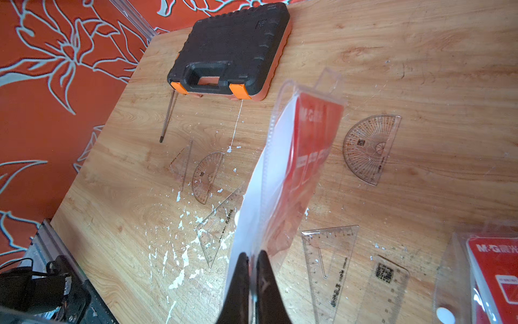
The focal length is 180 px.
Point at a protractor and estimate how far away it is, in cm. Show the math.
Location: (369, 138)
Opposite edges: (356, 175), (377, 115)
Apparent span = √((377 - 356)² + (175 - 115)²) = 64 px
Physical span ≈ 9.0 cm
Depth = focal length × physical span / apparent span = 180 × 9.0 / 64 = 25.3 cm
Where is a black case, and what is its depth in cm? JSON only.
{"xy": [231, 46], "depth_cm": 37.8}
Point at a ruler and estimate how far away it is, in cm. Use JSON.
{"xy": [382, 303], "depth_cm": 19.4}
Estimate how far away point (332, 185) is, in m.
0.26
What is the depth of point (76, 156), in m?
0.62
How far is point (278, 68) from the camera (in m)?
0.38
